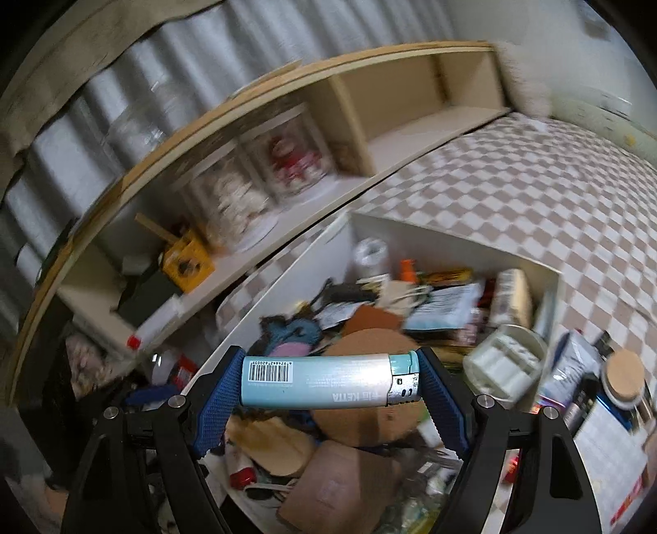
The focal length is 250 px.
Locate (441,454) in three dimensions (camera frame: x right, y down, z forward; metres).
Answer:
(0.070, 0.107, 0.123)

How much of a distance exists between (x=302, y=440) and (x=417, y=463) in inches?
3.26

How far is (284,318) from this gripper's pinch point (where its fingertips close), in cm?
10.5

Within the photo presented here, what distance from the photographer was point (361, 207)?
18.82 inches

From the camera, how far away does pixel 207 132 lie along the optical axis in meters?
0.315

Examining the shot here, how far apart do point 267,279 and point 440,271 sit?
0.287m

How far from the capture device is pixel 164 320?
43.6 cm

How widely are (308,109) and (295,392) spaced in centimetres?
53.8

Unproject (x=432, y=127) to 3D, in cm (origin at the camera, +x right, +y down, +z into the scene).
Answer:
(31.1, -47.6, 62.8)

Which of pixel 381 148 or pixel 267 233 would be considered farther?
pixel 381 148

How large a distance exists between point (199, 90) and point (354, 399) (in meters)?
0.791

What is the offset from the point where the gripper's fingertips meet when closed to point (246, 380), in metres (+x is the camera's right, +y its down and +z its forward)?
(-0.037, 0.005, -0.031)

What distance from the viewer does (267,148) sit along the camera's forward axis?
497 millimetres

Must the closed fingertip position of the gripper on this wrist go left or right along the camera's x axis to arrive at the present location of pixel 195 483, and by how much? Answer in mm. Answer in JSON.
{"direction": "left", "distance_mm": 33}

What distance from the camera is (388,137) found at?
67.3 centimetres

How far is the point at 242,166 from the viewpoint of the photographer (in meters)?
0.476

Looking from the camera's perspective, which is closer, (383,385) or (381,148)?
(383,385)

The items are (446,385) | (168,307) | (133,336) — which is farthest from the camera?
(168,307)

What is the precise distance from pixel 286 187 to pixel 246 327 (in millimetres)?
386

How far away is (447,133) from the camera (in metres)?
0.566

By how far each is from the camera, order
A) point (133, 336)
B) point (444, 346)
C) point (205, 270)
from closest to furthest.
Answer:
point (444, 346) < point (133, 336) < point (205, 270)

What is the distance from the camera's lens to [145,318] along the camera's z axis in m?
0.467

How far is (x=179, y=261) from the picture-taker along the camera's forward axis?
0.458 meters

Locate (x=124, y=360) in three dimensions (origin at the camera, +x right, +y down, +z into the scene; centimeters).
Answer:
(-48.6, 18.1, 43.1)

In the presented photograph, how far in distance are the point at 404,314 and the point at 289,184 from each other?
421 mm

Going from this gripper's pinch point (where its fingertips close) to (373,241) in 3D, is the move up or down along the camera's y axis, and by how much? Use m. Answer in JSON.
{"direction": "up", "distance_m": 0.086}

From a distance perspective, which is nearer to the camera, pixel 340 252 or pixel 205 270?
pixel 340 252
